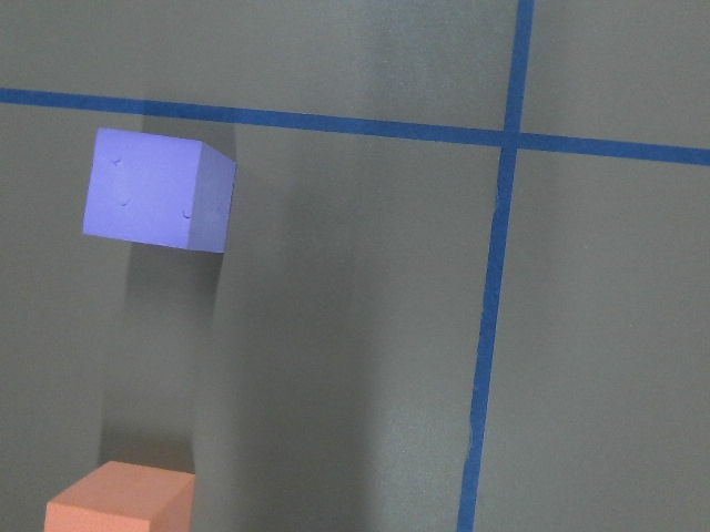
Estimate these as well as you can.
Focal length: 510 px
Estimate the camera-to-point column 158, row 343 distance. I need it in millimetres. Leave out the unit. 342
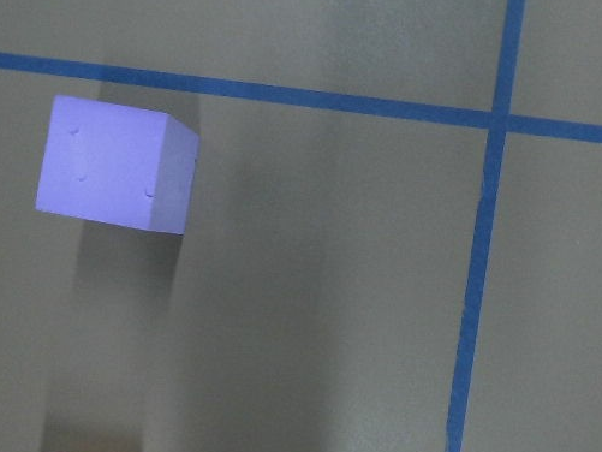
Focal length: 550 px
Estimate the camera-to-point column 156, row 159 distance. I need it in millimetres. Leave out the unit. 284
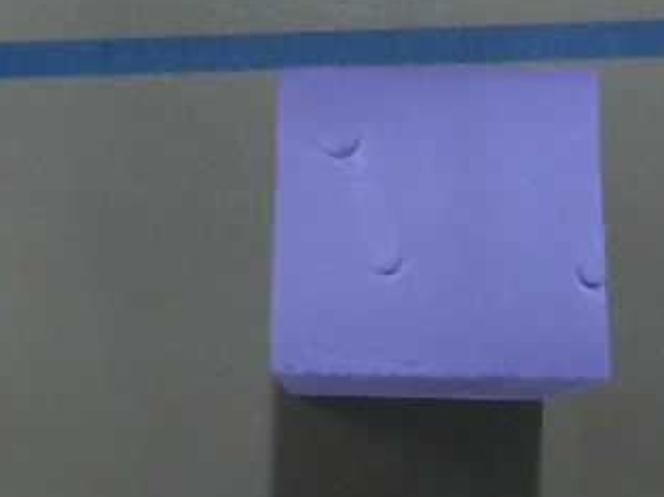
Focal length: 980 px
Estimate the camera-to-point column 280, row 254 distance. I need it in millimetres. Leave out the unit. 165
